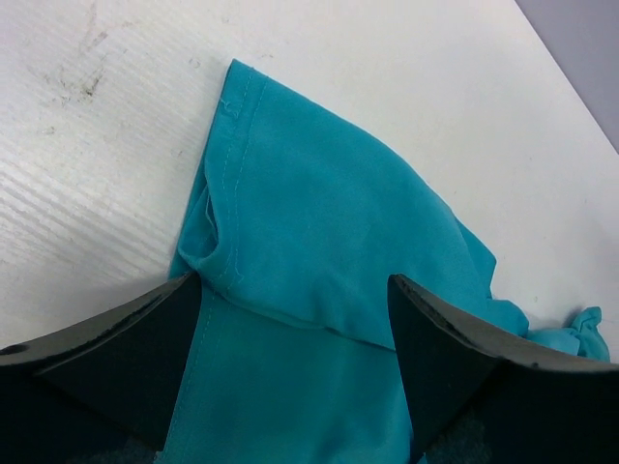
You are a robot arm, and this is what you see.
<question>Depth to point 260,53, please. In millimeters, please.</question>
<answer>~190 mm.</answer>
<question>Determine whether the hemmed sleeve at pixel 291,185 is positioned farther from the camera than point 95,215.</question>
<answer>Yep.</answer>
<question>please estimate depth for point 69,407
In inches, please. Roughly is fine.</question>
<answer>~3 in.</answer>
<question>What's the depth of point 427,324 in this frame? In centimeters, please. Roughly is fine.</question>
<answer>~10 cm.</answer>
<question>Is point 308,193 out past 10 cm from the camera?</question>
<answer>Yep.</answer>
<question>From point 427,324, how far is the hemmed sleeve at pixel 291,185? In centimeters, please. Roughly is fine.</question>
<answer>~10 cm.</answer>
